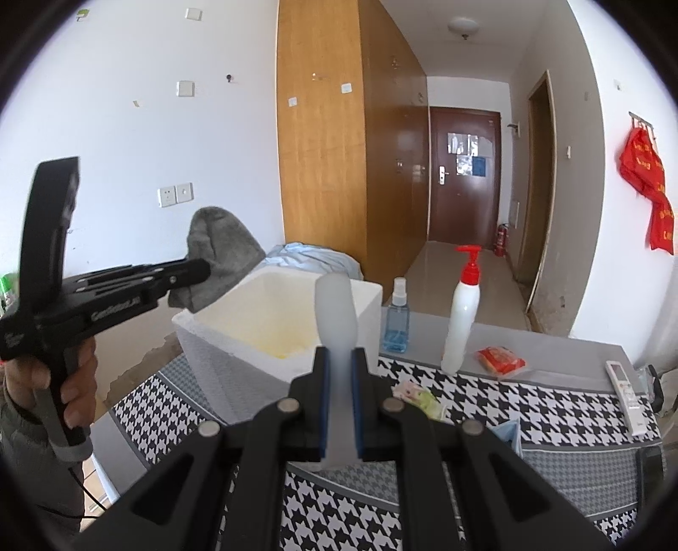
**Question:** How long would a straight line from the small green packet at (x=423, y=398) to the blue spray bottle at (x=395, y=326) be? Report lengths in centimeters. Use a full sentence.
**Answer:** In the real scene, the small green packet at (x=423, y=398) and the blue spray bottle at (x=395, y=326) are separated by 14.3 centimeters, point to point.

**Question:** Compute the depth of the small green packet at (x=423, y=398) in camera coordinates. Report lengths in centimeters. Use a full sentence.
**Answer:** Measured from the camera, the small green packet at (x=423, y=398) is 29.4 centimeters away.

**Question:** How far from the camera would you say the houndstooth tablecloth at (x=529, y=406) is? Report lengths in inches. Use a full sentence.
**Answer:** The camera is separated from the houndstooth tablecloth at (x=529, y=406) by 10.9 inches.

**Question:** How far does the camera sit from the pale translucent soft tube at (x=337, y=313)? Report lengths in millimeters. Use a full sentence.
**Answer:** From where the picture was taken, the pale translucent soft tube at (x=337, y=313) is about 137 millimeters away.

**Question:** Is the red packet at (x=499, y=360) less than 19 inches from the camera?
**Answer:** yep

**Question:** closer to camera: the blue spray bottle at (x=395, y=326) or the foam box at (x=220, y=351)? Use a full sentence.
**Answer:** Checking the blue spray bottle at (x=395, y=326) against the foam box at (x=220, y=351), the one with less depth is the foam box.

